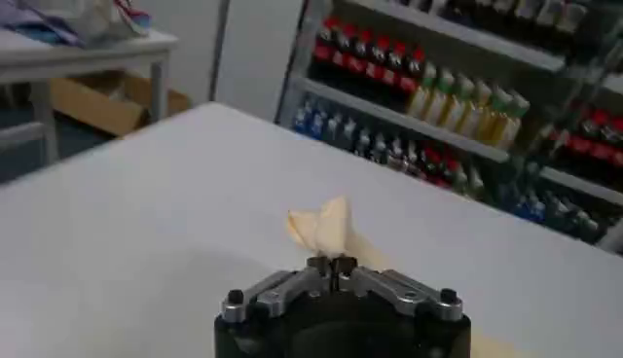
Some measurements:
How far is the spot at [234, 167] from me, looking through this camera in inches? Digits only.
17.6
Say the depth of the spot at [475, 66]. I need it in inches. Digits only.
57.1
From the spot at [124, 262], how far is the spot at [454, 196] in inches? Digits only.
20.6
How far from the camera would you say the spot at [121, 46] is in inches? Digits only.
31.4
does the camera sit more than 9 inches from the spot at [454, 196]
Yes.
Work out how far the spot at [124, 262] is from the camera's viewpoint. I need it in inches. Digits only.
10.5
